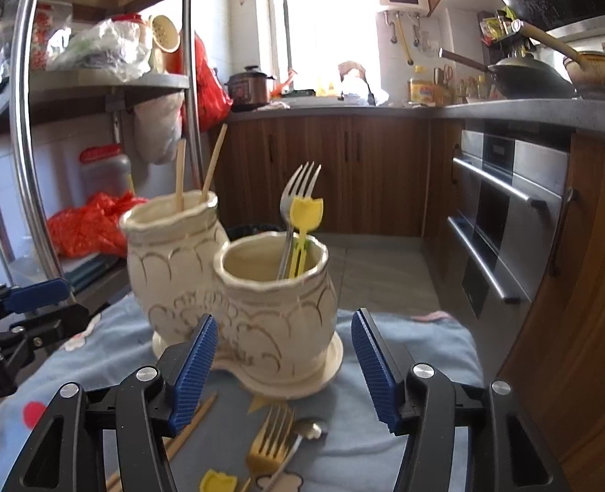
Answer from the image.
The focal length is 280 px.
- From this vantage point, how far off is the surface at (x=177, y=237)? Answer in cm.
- 17.7 centimetres
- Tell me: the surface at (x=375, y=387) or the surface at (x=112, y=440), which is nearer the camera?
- the surface at (x=375, y=387)
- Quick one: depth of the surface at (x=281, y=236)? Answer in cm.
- 22.6 centimetres
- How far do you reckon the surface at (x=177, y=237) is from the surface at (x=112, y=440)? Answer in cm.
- 18.2 centimetres
